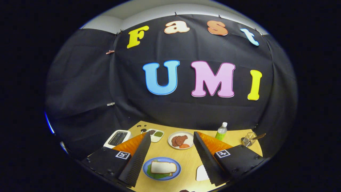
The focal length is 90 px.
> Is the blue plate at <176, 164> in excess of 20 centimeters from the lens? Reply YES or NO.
YES.
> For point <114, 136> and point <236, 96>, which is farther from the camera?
Point <236, 96>.
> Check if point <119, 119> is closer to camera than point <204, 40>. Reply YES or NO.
NO.
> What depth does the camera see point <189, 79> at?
65.7 centimeters.
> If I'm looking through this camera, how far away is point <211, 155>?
7.3 centimeters.
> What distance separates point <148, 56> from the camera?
69.2 centimeters.
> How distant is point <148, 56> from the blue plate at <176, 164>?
96.6 centimeters.
